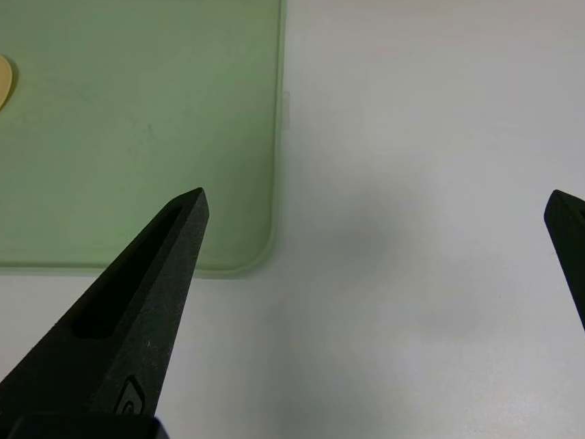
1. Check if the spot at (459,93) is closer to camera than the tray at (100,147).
Yes.
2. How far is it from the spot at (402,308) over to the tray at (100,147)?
Around 26.5 cm.
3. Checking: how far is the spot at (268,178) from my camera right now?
33.2 cm or so.
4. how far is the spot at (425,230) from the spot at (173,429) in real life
approx 22.6 cm
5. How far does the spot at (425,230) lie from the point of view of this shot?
Roughly 30.2 cm from the viewpoint.
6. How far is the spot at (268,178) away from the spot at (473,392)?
Somewhere around 20.5 cm.
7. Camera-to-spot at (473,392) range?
Roughly 27.7 cm from the viewpoint.
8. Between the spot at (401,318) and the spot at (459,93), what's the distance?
approx 16.7 cm
